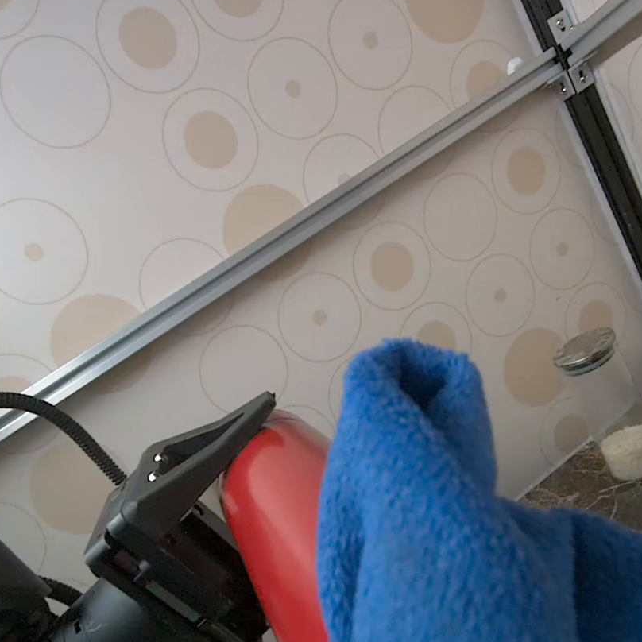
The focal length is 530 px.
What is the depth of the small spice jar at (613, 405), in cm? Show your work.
Real span ~ 6.0 cm
Edges: (585, 417), (639, 394)
Apparent span = sqrt((639 - 585)**2 + (417 - 394)**2) = 59 px
Distance from the camera = focal length * real span / apparent span = 530 * 6.0 / 59 = 53.9 cm
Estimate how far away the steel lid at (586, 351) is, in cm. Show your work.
Real span ~ 6.4 cm
Edges: (557, 366), (615, 337)
Apparent span = sqrt((615 - 557)**2 + (366 - 337)**2) = 65 px
Distance from the camera = focal length * real span / apparent span = 530 * 6.4 / 65 = 52.2 cm
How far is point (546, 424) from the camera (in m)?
0.778
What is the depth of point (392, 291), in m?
0.690
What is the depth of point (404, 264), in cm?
69.0
